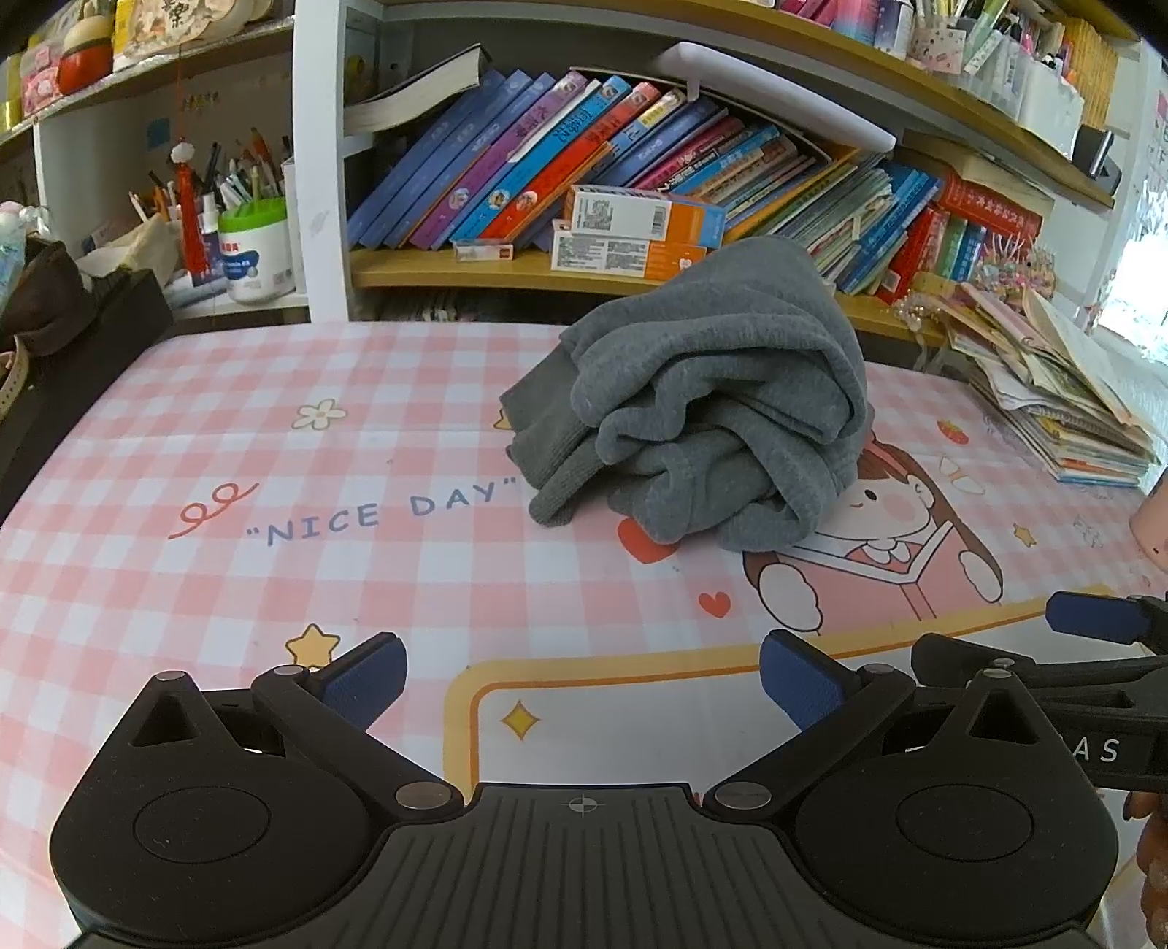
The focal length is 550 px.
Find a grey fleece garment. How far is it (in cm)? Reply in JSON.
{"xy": [752, 337], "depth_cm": 21.5}
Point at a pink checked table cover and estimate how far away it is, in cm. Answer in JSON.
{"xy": [265, 498], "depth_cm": 27.4}
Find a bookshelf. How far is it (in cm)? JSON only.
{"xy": [374, 268], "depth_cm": 44.9}
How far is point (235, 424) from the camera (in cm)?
32.1
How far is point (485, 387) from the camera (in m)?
0.380
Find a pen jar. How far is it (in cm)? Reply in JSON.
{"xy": [253, 232], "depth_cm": 41.6}
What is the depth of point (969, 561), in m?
0.301
